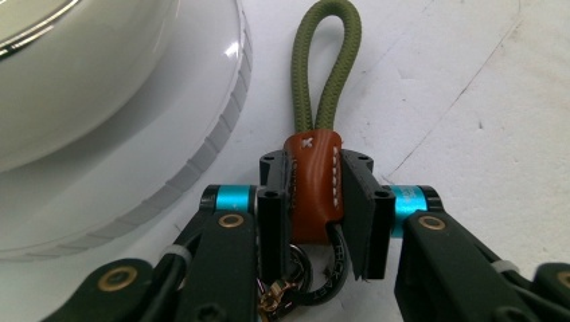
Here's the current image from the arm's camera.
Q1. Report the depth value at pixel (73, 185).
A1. 10.1 centimetres.

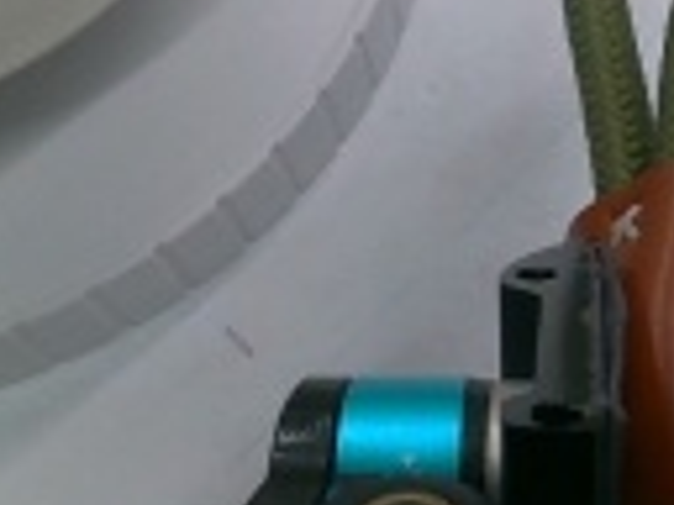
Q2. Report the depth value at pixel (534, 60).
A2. 17.2 centimetres.

